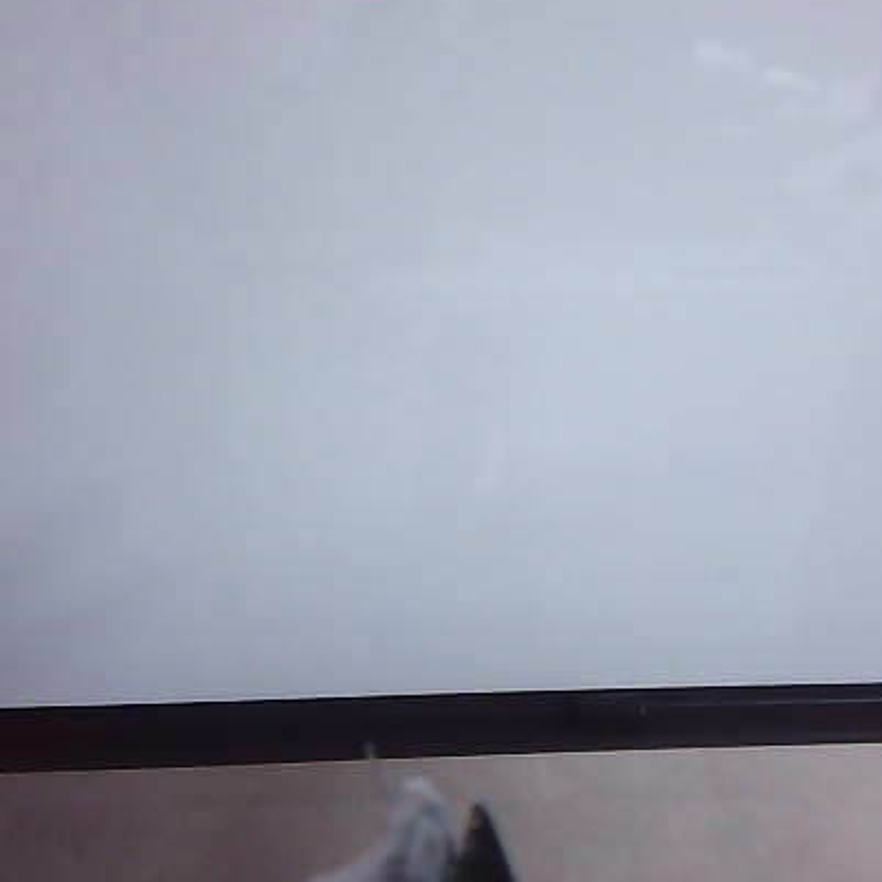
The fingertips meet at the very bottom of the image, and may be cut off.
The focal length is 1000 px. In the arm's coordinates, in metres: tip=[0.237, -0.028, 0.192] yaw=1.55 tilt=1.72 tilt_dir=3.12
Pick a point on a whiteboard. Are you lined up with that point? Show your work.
Whiteboard: at (484, 355)
Going straight down, the gripper lands: below the image
Gap right in the image: about -0.017 m
Gap up in the image: about 0.312 m
Image right, in the arm's axes = (cos(yaw), sin(yaw)) = (cos(1.55), sin(1.55)) = (0.021, 1.000)
Image up, in the arm's axes = (-sin(yaw), cos(yaw)) = (-1.000, 0.021)
Move = gap right * image right + gap up * image up = -0.017 * (0.021, 1.000) + 0.312 * (-1.000, 0.021) = (-0.312, -0.010) m
New position = tip + move = (0.237, -0.028) + (-0.312, -0.010) = (-0.075, -0.038) m
Length of the move = sqrt((-0.312)^2 + (-0.010)^2) = 0.312 m
Lined up (within 0.02 m)? 0.312 >= 0.02, so no
